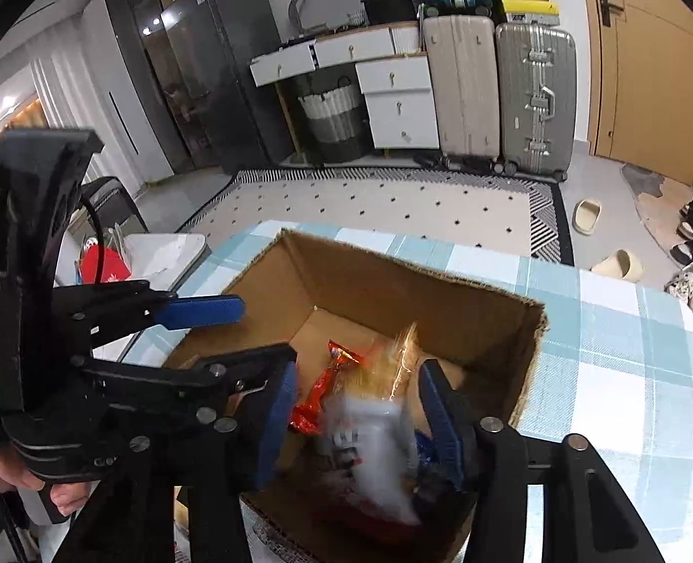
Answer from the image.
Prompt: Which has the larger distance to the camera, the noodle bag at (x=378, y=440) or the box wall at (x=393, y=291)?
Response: The box wall

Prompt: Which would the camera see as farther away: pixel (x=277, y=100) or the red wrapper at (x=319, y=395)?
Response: Pixel (x=277, y=100)

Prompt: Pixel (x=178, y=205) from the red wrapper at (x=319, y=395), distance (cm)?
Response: Approximately 244.4 centimeters

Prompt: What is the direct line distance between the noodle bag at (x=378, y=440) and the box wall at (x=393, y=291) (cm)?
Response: Approximately 10.7 centimeters

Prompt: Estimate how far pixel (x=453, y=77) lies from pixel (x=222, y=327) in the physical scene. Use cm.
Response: Approximately 155.1 centimeters

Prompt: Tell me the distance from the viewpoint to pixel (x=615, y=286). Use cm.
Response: Approximately 24.8 centimeters

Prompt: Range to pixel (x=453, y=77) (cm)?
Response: Approximately 118.8 centimeters

